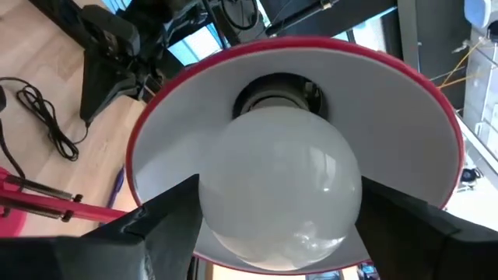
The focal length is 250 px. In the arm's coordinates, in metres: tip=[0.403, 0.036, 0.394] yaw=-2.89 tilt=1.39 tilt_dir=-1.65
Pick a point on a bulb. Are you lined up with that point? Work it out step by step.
Bulb: pixel (281, 185)
Spot straight below the gripper: left of the image
Gap right in the image: about -0.024 m (measured parallel to the ground, though from here the point appears right of the landing spot)
Gap up in the image: about -0.021 m
Image right, in the arm's axes = (cos(yaw), sin(yaw)) = (cos(-2.89), sin(-2.89)) = (-0.969, -0.249)
Image up, in the arm's axes = (-sin(yaw), cos(yaw)) = (0.249, -0.969)
Move = gap right * image right + gap up * image up = -0.024 * (-0.969, -0.249) + (-0.021) * (0.249, -0.969) = (0.018, 0.026) m
New position = tip + move = (0.403, 0.036) + (0.018, 0.026) = (0.421, 0.062) m
Distance to move = sqrt(0.018^2 + 0.026^2) = 0.032 m
Lined up (within 0.02 m)? 0.032 >= 0.02, so no
